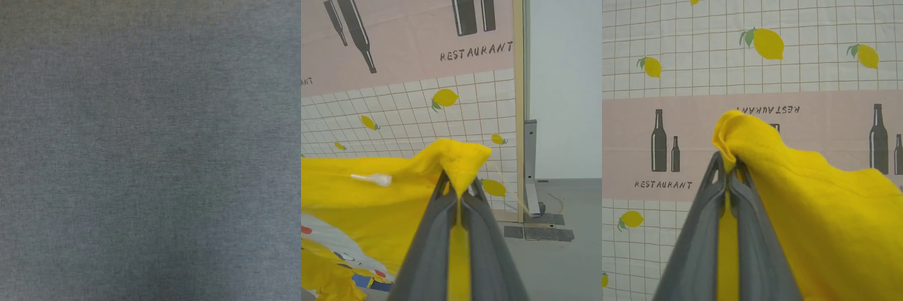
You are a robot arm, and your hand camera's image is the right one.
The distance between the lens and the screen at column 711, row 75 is fifty-five centimetres.
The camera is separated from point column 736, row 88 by fifty-six centimetres.
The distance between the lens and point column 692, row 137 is fifty-six centimetres.
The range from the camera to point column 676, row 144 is fifty-six centimetres.
